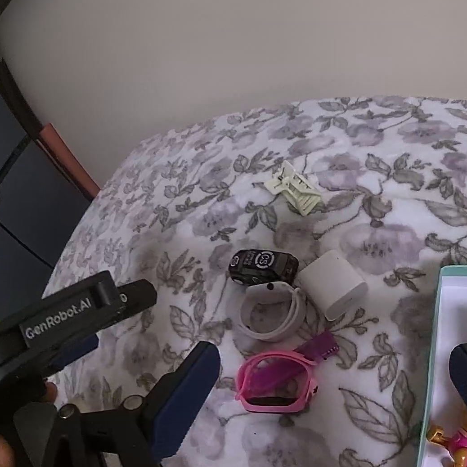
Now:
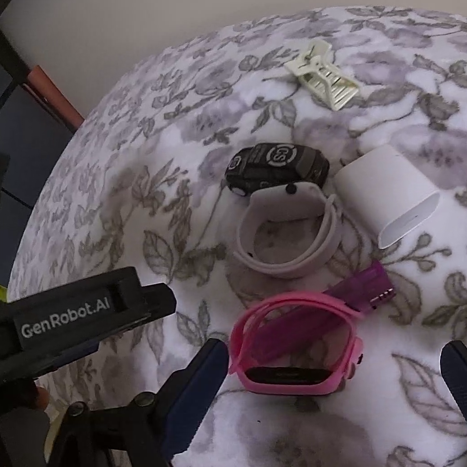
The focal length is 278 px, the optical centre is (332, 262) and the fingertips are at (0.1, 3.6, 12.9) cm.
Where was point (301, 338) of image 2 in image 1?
[280, 378]
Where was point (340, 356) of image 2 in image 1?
[302, 389]
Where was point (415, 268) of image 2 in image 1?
[353, 332]
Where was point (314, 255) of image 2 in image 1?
[287, 326]
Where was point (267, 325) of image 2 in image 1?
[259, 371]
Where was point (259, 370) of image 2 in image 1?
[255, 399]
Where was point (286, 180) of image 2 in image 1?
[268, 277]
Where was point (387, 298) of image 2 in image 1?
[333, 352]
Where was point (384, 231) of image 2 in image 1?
[327, 310]
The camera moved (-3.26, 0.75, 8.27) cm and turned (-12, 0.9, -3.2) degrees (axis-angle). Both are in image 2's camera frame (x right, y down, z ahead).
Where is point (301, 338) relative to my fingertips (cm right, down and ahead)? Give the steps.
In image 1: (280, 378)
Lens distortion: too large to triangulate
Estimated depth: about 13.5 cm
Right of the camera = (x - centre x) * depth / focal length = (301 - 332) * 13.5 / 278 = -1.5 cm
Down from the camera = (y - centre y) * depth / focal length = (338 - 262) * 13.5 / 278 = 3.7 cm
Offset = (right, down, depth) - fingertips = (-1.5, 3.7, 13.5) - (0.1, 3.6, 12.9) = (-1.6, 0.1, 0.6) cm
Would the fingertips close on that exact spot? maybe
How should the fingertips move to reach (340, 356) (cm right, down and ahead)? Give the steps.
In image 1: (302, 389)
Lens distortion: too large to triangulate
Estimated depth: about 12.6 cm
Right of the camera: about 0.4 cm
Down from the camera: about 4.5 cm
Offset = (right, down, depth) - fingertips = (0.4, 4.5, 12.6) - (0.1, 3.6, 12.9) = (0.3, 0.9, -0.3) cm
Would the fingertips close on that exact spot? yes
